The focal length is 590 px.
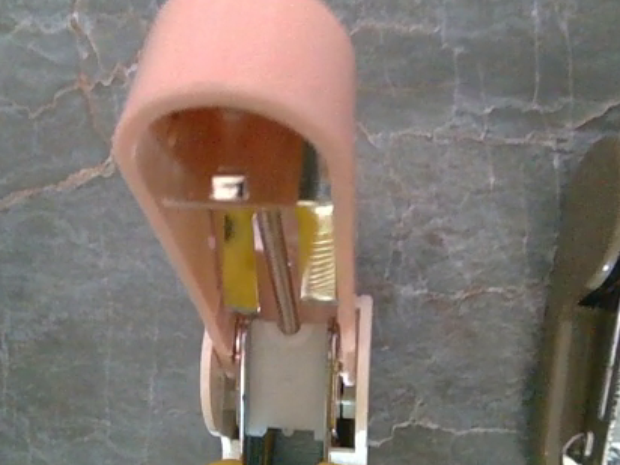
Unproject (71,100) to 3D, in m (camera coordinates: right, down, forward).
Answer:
(-0.051, -0.028, 0.125)

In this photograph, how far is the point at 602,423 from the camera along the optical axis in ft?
0.31

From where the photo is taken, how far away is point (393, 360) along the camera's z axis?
114 mm

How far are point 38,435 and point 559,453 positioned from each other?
10.3 cm

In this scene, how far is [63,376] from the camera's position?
12.0cm

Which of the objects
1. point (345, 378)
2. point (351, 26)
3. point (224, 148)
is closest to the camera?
point (224, 148)

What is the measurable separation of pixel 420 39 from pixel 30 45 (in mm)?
82

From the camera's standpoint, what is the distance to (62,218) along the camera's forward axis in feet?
0.41

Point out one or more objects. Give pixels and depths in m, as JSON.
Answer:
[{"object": "stapler", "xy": [246, 69], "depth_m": 0.053}]

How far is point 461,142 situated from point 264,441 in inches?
2.67

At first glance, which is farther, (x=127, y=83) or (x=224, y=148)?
(x=127, y=83)

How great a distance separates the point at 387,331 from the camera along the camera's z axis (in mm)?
115

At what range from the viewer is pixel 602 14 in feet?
0.38

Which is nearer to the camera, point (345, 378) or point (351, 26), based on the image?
point (345, 378)

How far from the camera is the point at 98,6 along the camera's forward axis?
126 millimetres

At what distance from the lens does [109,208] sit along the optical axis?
122mm

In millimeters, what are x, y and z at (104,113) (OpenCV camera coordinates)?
(-43, -25, 124)

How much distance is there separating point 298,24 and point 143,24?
8.0 cm
